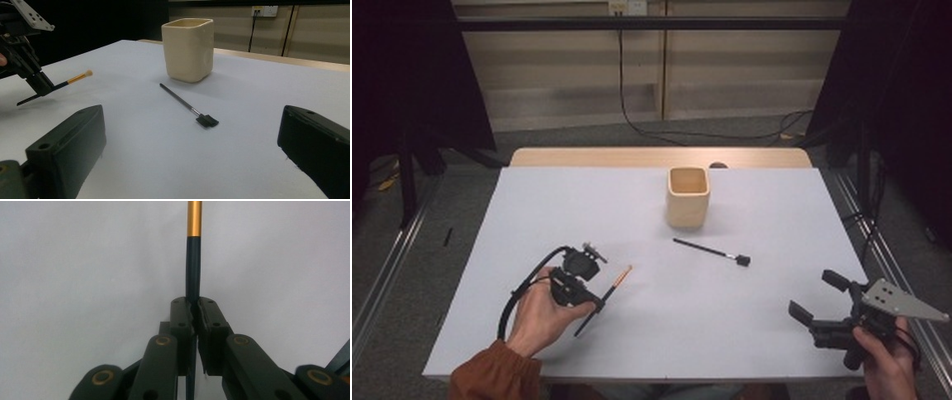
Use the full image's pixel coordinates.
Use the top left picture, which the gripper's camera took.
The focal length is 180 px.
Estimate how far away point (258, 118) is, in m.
0.26
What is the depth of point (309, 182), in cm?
17.2
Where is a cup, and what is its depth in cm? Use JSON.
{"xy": [188, 49], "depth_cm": 32.1}
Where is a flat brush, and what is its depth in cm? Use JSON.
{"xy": [187, 107], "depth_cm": 29.8}
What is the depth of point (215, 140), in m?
0.23
